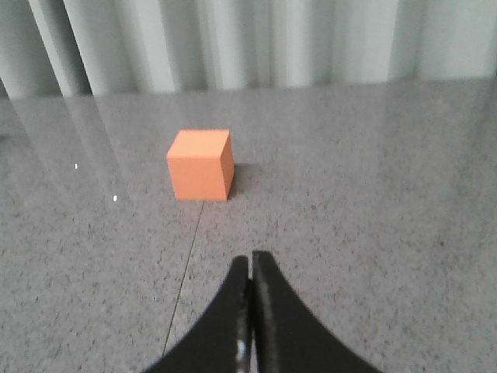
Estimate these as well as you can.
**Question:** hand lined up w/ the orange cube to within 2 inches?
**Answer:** no

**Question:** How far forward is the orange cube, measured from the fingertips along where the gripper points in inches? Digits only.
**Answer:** 11.6

